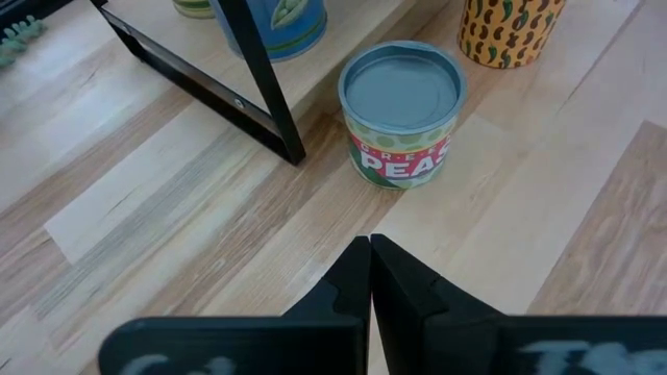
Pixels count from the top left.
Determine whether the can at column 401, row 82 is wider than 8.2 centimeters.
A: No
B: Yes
A: No
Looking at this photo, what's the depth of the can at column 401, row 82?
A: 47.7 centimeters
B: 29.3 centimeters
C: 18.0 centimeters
C: 18.0 centimeters
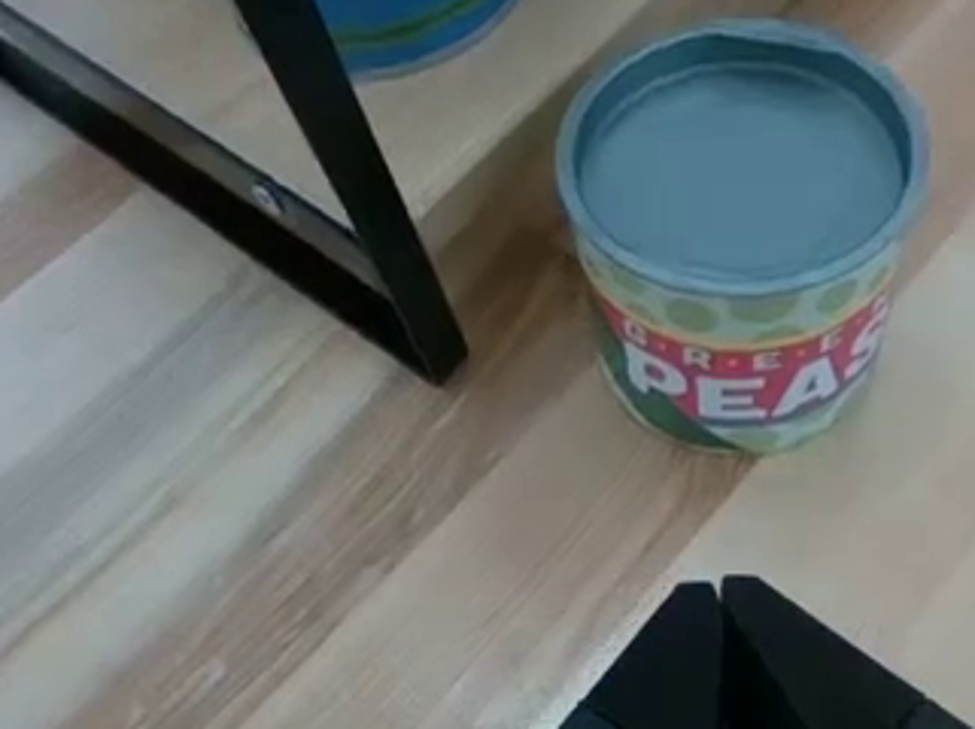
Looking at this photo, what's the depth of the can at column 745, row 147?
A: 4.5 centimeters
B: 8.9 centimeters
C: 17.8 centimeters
C: 17.8 centimeters
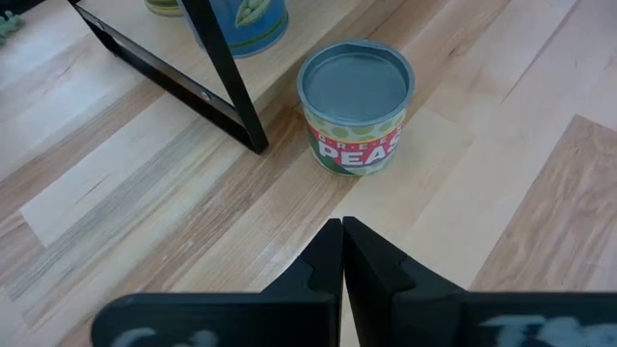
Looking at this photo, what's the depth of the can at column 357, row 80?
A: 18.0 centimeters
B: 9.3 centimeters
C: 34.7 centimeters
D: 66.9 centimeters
A: 18.0 centimeters
